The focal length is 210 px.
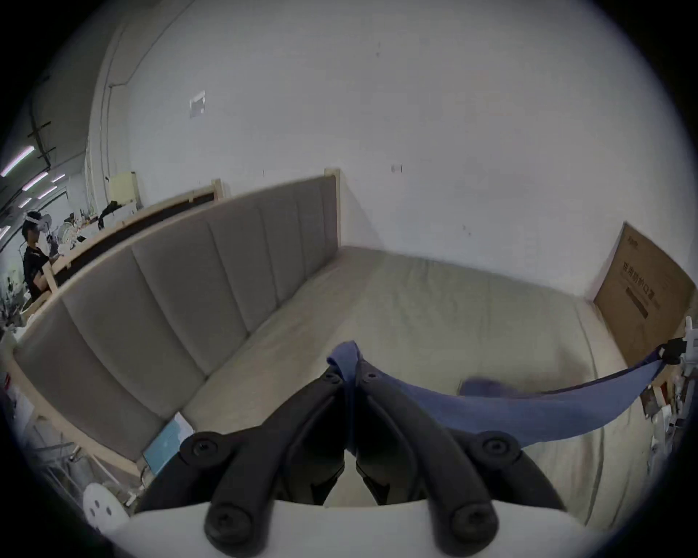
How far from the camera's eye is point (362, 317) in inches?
22.89

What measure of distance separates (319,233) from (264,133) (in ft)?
2.235

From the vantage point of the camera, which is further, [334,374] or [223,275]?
[223,275]

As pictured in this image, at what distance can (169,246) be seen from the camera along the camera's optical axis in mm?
266

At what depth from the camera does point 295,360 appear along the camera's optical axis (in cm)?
45.4

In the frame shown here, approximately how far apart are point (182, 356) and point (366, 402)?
1.423 ft

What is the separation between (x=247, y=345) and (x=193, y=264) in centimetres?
26.2

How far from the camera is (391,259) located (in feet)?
2.921

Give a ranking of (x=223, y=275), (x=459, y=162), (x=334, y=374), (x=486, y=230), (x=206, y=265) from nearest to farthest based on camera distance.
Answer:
(x=334, y=374), (x=206, y=265), (x=223, y=275), (x=459, y=162), (x=486, y=230)

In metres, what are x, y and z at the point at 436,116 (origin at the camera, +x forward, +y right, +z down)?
(0.586, 0.333, -0.628)

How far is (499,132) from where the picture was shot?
51.3 cm

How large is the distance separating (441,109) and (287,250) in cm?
78.0

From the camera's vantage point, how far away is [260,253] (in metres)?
0.496

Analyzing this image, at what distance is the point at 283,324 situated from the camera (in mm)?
556

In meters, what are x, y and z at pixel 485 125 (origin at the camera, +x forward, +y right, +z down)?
(0.526, 0.518, -0.587)

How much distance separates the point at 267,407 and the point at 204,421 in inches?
5.90

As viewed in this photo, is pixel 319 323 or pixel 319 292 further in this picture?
pixel 319 292

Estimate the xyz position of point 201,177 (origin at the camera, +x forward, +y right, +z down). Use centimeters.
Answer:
(114.4, -108.9, -75.5)

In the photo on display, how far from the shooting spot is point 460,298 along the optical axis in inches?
25.52

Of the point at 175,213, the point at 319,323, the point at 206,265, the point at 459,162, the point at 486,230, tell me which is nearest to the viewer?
the point at 206,265

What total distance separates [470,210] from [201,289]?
3.075 ft

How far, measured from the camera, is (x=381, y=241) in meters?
0.959

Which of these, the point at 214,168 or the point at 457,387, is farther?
the point at 214,168
